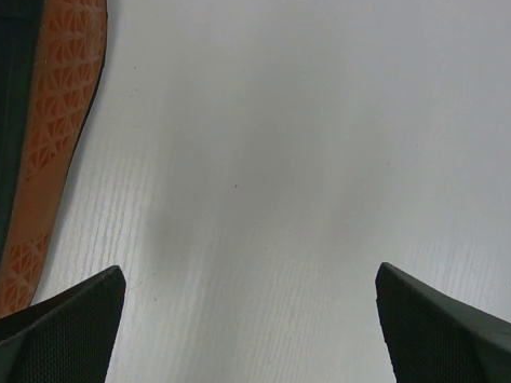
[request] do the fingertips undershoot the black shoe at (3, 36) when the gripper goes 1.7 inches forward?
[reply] yes
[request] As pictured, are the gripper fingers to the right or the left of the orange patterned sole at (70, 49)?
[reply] right
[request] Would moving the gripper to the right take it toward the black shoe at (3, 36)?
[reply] no
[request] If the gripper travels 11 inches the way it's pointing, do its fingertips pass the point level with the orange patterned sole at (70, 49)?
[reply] yes
